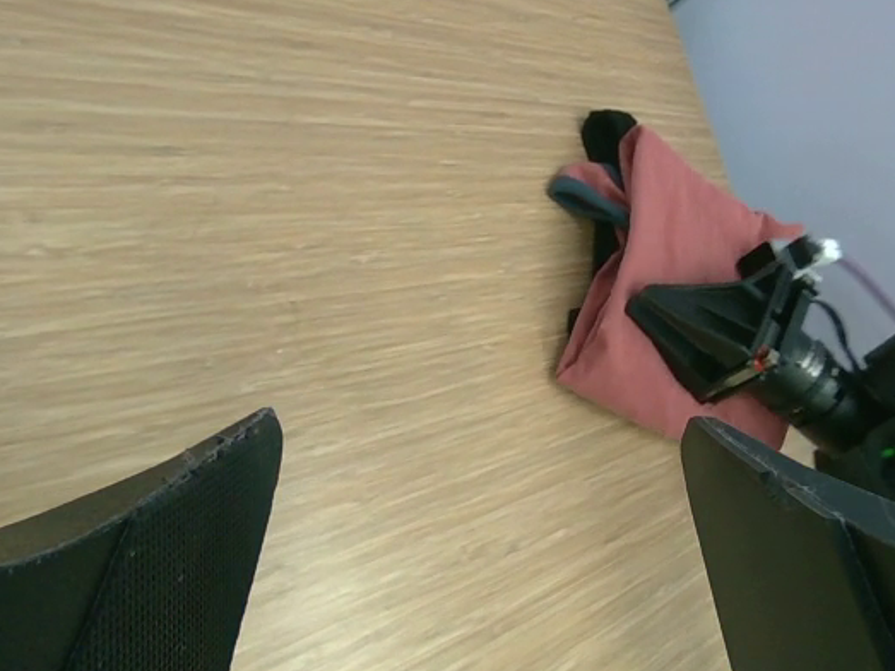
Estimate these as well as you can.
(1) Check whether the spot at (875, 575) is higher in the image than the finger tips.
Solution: no
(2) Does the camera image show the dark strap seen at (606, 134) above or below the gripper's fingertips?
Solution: above
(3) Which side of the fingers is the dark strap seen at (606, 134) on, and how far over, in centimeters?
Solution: 9.0 to the right
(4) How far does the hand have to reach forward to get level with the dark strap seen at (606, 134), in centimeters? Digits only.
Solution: 39.5
